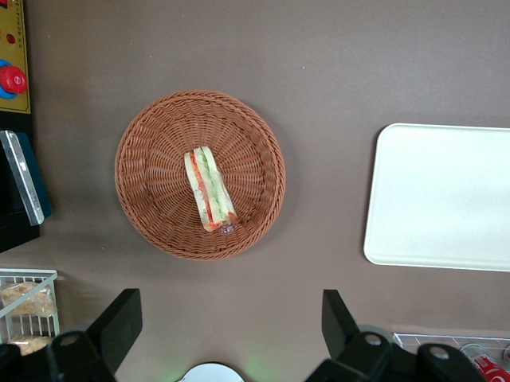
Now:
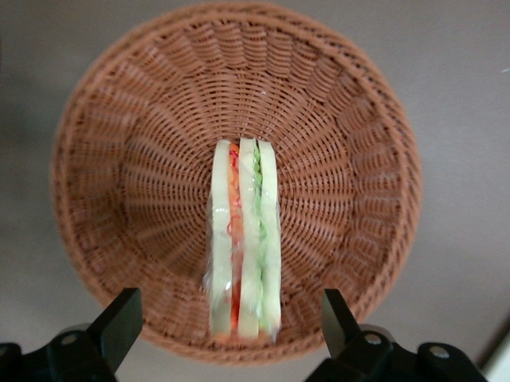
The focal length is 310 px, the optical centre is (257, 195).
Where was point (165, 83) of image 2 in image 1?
[151, 138]
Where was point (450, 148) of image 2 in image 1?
[296, 113]
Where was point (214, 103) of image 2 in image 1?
[177, 138]
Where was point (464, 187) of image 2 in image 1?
[312, 129]
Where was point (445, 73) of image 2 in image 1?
[277, 80]
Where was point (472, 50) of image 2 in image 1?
[284, 65]
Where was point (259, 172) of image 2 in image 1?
[205, 161]
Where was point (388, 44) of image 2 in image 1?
[244, 78]
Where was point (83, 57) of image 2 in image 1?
[110, 141]
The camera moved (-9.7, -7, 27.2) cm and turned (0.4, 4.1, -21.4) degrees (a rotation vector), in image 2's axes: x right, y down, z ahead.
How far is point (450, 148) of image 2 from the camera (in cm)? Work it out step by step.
Same point in image 1: (296, 113)
Lens distortion: small
With the camera's turn undone = (296, 113) rotated by (-0.4, -4.1, 21.4) degrees = (301, 132)
Parallax in x = 301 − 450 = -149 px
Pixels from centre = 301 − 257 = 44 px
Depth = (focal length × move right − pixels from centre × move ahead) / parallax = (310 × (-9.7) − 44 × 27.2) / (-149) = (-3007 − 1196.8) / (-149) = -4203.8 / (-149) = 28.2 cm
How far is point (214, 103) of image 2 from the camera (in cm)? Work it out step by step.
Same point in image 1: (177, 138)
Lens distortion: small
With the camera's turn undone = (177, 138) rotated by (-0.4, -4.1, 21.4) degrees = (180, 109)
Parallax in x = 180 − 214 = -34 px
Pixels from centre = 180 − 257 = -77 px
Depth = (focal length × move right − pixels from centre × move ahead) / parallax = (310 × (-9.7) − (-77) × 27.2) / (-34) = (-3007 − (-2094.4)) / (-34) = -912.6 / (-34) = 26.8 cm
